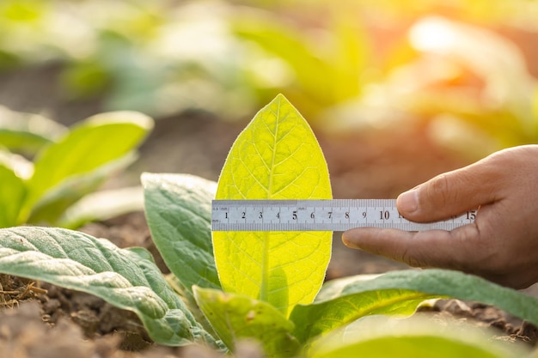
Work out how far the metal ruler at (320, 215) is from point (320, 211). (Unit: mm) -> 2
How far off is the broad green leaf at (273, 177) from whoever took this picture? (Unit: mm) -> 585
Let me know the depth of point (320, 211). (Unit: mm) -> 597
